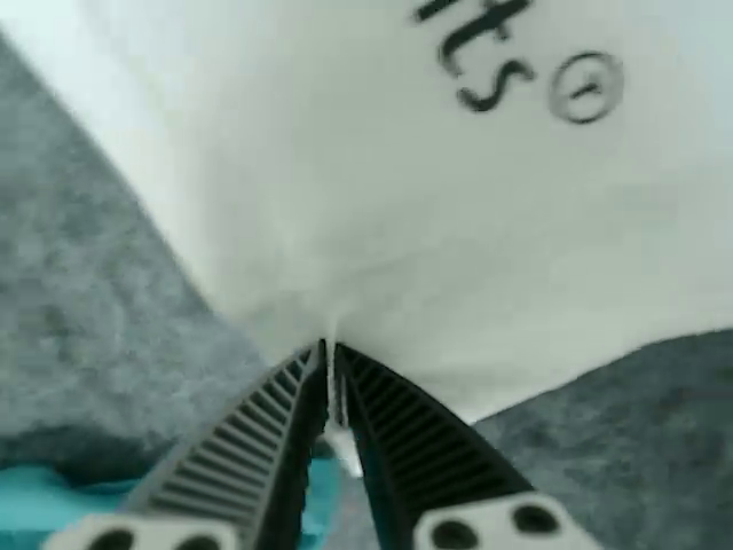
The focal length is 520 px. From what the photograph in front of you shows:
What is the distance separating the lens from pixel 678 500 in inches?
5.53

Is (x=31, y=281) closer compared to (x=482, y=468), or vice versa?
(x=482, y=468)

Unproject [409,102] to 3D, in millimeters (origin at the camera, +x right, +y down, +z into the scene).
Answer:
(9, -36, 106)

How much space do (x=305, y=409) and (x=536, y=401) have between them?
0.197 ft

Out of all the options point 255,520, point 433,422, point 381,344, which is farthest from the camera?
point 381,344

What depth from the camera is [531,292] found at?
0.120 m

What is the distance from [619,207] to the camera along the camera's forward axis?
0.112 meters

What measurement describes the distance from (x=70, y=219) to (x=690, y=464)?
165 millimetres

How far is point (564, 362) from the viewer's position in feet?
0.413

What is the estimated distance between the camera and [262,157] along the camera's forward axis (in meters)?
0.111

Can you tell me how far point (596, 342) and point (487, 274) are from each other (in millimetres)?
32

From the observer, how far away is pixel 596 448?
135 mm

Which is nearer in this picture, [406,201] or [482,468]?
[482,468]

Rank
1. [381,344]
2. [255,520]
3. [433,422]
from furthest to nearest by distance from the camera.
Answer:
[381,344] > [433,422] > [255,520]

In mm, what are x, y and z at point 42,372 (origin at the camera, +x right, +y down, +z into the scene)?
(-80, 24, 130)

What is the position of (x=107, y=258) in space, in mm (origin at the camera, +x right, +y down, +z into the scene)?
(-59, -4, 119)

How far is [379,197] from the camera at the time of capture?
0.372 feet

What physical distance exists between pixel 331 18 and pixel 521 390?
0.310ft

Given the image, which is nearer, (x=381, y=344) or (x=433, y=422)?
(x=433, y=422)

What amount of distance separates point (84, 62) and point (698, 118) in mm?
125

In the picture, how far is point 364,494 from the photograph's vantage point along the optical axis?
0.465 ft

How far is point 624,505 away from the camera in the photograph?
14.1cm

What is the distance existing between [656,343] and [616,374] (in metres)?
0.012
